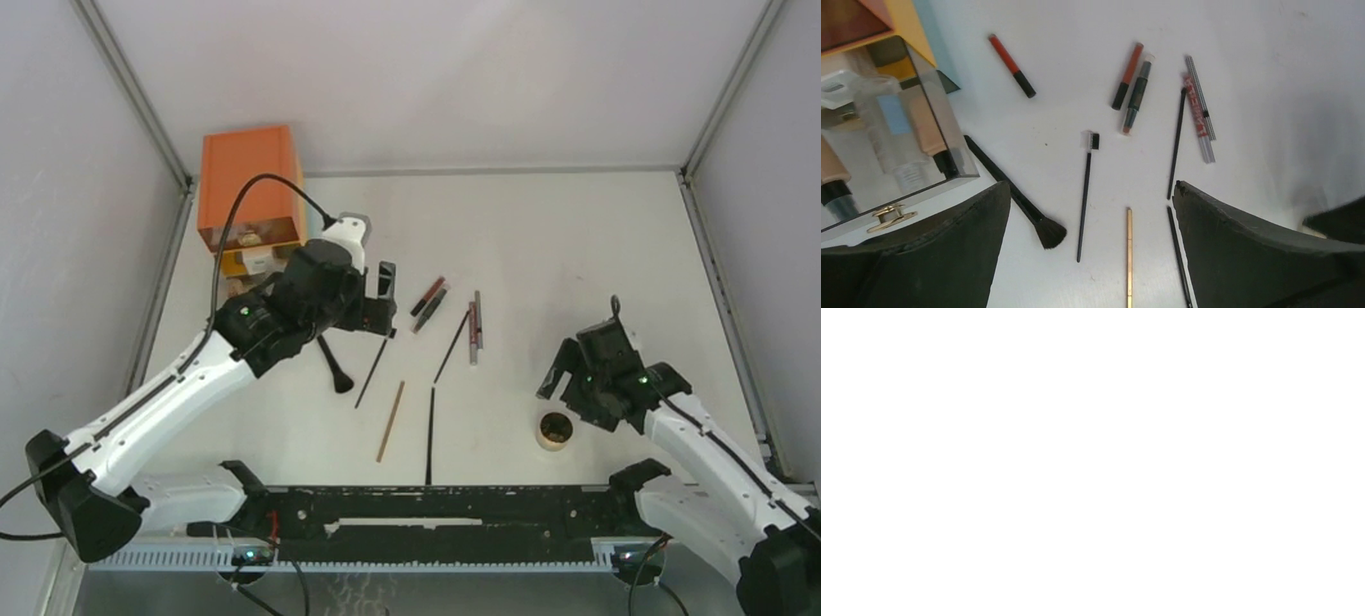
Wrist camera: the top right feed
Operator: I want to know how far the wooden pencil at pixel 1129,257 is from the camera. Report lengths in millimeters.
Robot: 372 millimetres.
Operator: how far is the red tube at pixel 1012,64 away from the gripper tips
Report lengths in millimeters.
Robot: 295 millimetres.
Operator: Is the wooden pencil at pixel 1129,257 left or right of the gripper, and by how much (millimeters)?
Robot: Right 50 millimetres.
Operator: The gripper needs to line up with the spoolie wand at pixel 1085,193; what side-to-side move does that take (millimeters)?
Robot: Left 10 millimetres.
Operator: How far does the TCP still need to travel forward to reach the level of the orange drawer box at pixel 860,22 (millimeters)?
Robot: 137 millimetres.
Operator: Camera distance of the spoolie wand at pixel 1085,193 (millimeters)?
Robot: 377 millimetres.
Operator: Is the orange drawer box at pixel 860,22 leftwards compared to the claw? Yes or no?
Robot: Yes.
